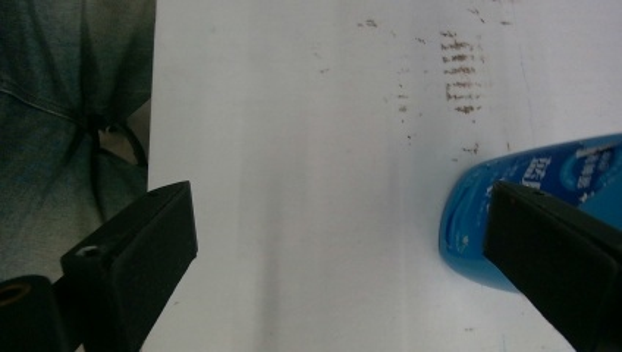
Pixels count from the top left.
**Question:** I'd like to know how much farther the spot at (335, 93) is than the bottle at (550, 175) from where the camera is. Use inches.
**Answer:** about 3.1 in

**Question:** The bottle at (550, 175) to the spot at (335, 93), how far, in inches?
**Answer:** about 5.7 in

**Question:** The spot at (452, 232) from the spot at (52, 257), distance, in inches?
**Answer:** about 13.3 in

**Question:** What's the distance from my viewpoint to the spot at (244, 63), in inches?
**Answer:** about 9.2 in

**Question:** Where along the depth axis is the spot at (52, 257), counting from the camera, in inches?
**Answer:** about 11.1 in

